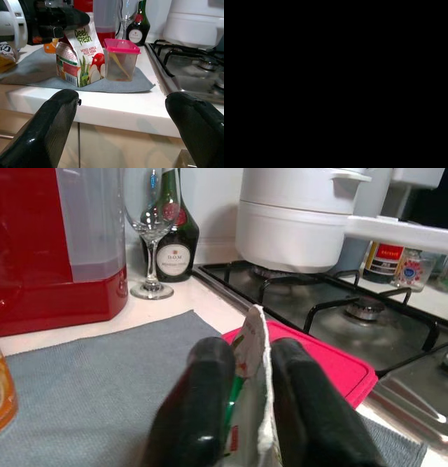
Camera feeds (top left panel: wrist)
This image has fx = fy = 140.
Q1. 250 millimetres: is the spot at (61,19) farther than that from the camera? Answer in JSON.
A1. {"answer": false}

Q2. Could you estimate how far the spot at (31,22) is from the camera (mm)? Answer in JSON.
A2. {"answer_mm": 168}

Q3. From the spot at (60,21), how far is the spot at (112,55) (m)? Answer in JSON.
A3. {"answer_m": 0.102}

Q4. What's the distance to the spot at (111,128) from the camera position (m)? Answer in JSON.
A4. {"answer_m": 0.237}

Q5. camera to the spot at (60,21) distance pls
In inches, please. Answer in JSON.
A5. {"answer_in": 7.6}

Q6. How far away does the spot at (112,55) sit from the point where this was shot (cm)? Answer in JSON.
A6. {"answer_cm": 25.4}

